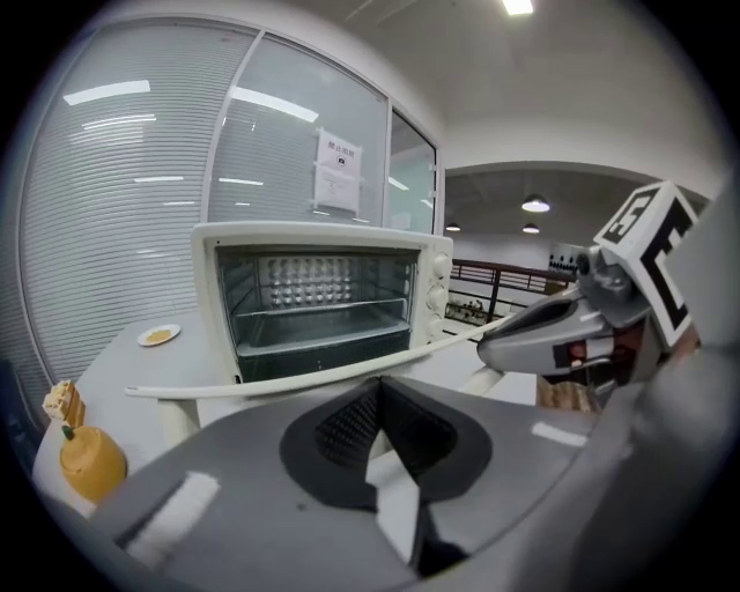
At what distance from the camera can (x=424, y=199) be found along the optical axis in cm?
170.4

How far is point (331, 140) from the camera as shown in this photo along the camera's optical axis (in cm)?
80.7

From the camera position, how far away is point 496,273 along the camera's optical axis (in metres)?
1.639

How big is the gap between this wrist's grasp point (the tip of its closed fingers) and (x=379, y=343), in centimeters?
21.9

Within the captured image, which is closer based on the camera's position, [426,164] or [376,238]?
[376,238]

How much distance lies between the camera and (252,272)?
0.365 meters

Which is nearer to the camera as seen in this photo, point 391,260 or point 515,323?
point 515,323

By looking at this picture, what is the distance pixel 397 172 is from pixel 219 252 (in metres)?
1.590

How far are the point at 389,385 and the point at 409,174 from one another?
6.087ft

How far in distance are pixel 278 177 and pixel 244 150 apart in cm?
20.8

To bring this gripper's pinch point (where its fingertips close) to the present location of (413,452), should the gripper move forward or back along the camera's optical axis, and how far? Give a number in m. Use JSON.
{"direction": "back", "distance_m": 0.042}

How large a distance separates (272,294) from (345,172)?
902mm

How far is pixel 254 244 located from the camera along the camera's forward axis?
0.189 metres

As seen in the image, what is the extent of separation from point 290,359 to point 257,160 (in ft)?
2.951

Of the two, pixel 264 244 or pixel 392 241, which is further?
pixel 392 241

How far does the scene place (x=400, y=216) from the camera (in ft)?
4.889

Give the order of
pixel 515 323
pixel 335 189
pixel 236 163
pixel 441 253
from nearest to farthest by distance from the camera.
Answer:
1. pixel 515 323
2. pixel 441 253
3. pixel 236 163
4. pixel 335 189

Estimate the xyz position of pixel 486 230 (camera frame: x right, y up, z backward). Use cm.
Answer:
(376.8, 206.9, -490.6)

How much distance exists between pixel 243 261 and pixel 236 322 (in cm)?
12.8

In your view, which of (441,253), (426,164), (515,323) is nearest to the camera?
(515,323)

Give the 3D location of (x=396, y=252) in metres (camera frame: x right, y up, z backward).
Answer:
(0.049, 0.081, -0.337)

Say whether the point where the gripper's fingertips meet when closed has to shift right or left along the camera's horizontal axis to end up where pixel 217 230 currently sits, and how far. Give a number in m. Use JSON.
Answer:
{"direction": "left", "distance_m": 0.185}

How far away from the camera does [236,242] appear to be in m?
0.175

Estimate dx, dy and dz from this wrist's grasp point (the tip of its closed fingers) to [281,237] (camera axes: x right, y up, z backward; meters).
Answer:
(-0.119, 0.123, -0.085)

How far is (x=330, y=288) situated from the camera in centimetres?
48.7

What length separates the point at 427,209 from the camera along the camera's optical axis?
1764 mm

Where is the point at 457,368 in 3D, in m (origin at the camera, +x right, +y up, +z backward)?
(0.187, -0.163, -0.339)
